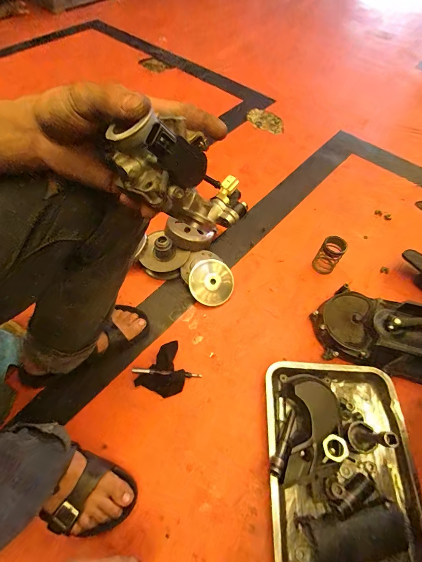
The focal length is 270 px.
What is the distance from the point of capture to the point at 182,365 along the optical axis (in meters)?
0.608

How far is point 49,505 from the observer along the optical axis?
0.437 metres

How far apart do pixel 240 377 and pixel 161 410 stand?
18.1 cm

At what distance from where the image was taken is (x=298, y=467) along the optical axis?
0.482 m

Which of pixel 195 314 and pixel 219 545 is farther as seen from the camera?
pixel 195 314

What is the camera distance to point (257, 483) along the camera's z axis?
504 millimetres

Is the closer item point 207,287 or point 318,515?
point 318,515

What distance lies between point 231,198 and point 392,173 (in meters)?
1.002

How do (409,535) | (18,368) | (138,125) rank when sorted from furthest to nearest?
(18,368)
(409,535)
(138,125)

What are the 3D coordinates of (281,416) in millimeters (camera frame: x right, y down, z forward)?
(138, 266, 538)

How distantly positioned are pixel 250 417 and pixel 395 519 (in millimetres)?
283

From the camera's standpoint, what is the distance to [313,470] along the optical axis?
469mm

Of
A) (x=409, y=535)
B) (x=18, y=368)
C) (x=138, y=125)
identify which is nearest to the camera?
(x=138, y=125)

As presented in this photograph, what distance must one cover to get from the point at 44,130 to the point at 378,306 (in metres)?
0.675

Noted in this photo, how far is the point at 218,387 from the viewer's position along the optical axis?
59.0 centimetres

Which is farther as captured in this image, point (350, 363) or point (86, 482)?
point (350, 363)

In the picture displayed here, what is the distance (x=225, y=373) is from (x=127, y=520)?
1.005 feet

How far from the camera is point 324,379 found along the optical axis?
23.25 inches

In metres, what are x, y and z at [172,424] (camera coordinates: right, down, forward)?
(-0.078, 0.292, 0.555)

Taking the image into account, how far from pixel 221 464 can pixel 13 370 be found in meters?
0.474

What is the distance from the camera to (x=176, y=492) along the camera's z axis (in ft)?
1.646

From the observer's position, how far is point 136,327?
62.1 centimetres

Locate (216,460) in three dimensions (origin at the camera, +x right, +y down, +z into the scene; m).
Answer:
(0.010, 0.343, 0.523)
